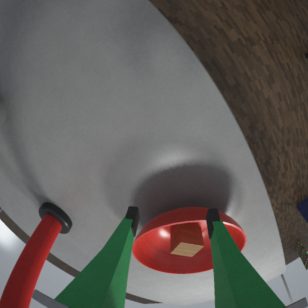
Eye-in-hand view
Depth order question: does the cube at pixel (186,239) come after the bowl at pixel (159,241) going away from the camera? nope
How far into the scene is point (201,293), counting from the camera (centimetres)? Approximately 52 centimetres.
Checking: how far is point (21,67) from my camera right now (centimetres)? It's 17 centimetres away.
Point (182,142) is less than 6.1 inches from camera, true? nope
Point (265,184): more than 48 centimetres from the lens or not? yep
